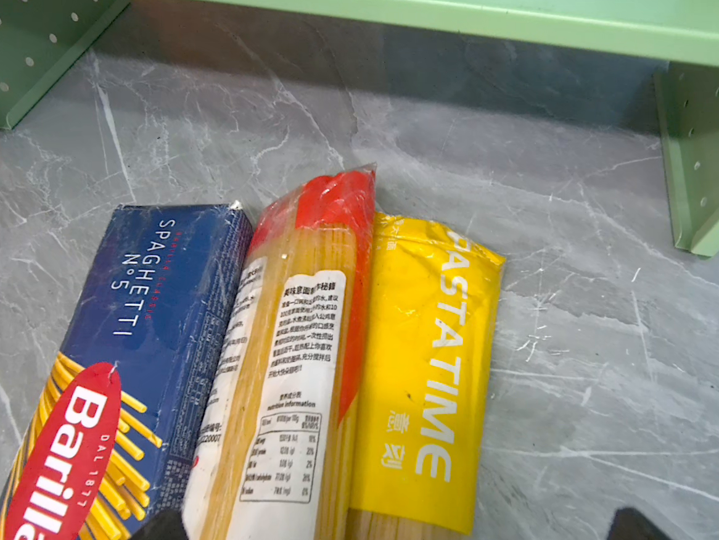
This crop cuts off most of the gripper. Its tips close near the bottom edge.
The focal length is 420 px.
The horizontal offset in the image from the tool tip to the yellow bag at 436,277 is 2 centimetres to the right.
The side-to-side move that centers the gripper on the red-ended packet at 271,475 is 5 centimetres to the left.
The along-axis distance from the fingertips to the red-ended packet at 271,475 works out to 5 centimetres.
To be level with the yellow bag at 436,277, the gripper must still advance 14 centimetres.
